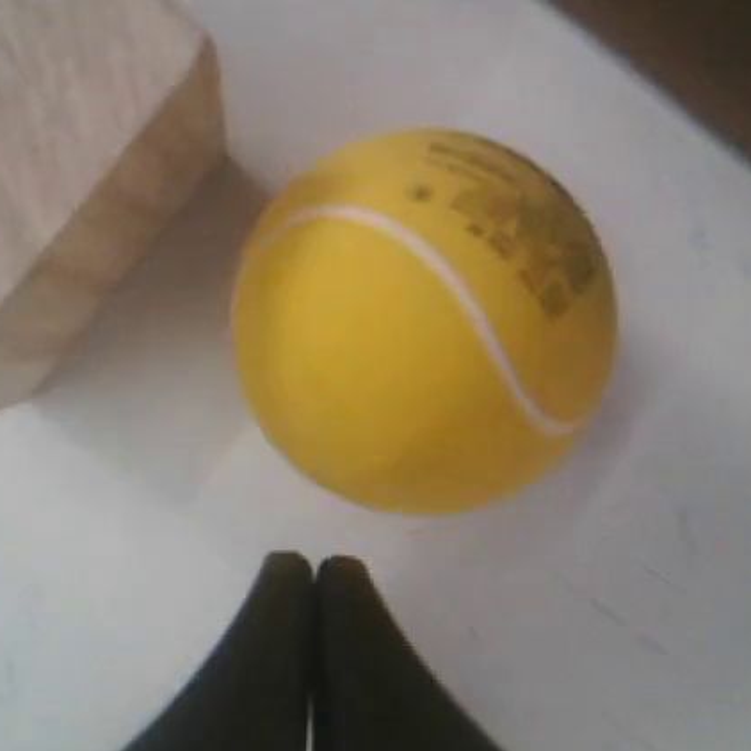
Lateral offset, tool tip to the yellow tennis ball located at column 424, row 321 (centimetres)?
1.4cm right
